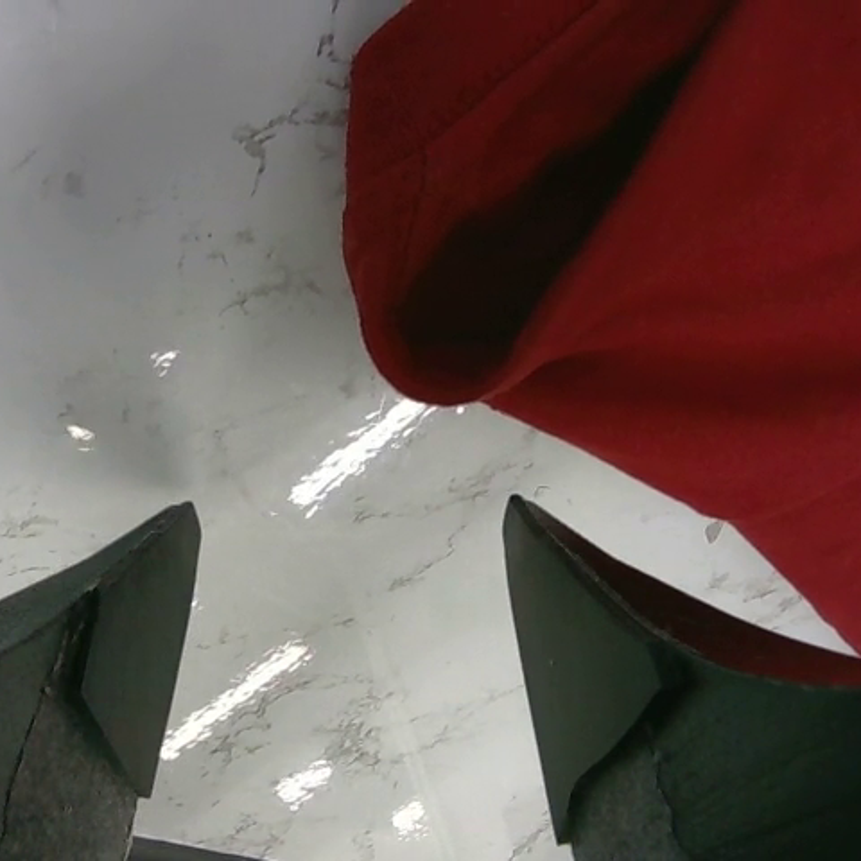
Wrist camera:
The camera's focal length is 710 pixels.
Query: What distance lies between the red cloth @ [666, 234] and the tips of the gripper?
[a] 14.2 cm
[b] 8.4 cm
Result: [b]
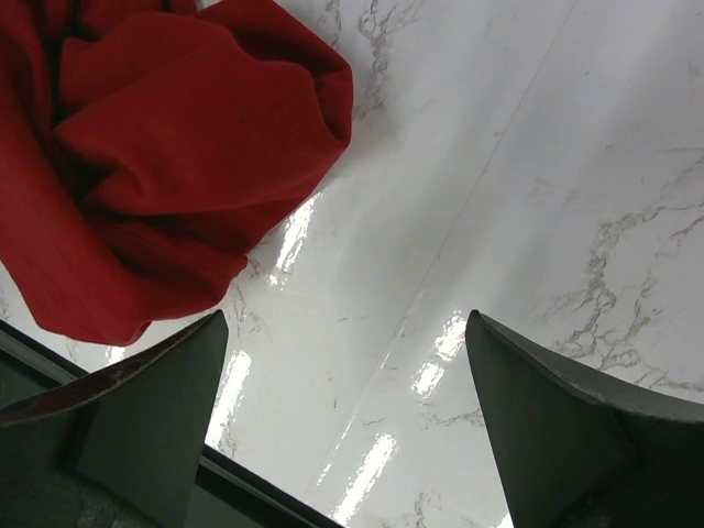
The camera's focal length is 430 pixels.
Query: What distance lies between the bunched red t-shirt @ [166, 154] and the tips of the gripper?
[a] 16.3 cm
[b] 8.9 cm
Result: [b]
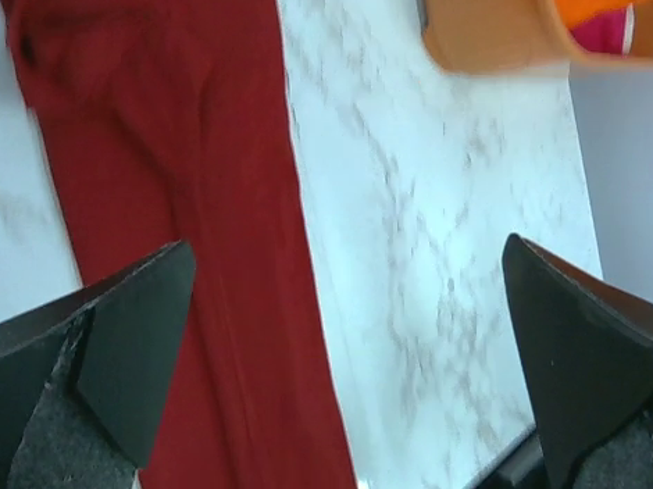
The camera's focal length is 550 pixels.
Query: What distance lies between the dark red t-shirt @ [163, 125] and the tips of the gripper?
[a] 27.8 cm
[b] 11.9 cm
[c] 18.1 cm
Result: [a]
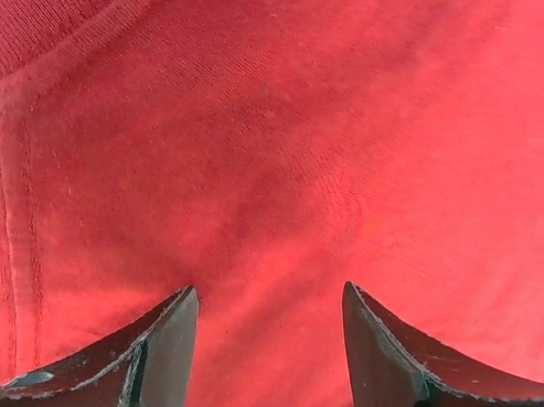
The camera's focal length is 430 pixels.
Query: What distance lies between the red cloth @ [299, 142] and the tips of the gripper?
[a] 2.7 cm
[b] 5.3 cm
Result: [b]
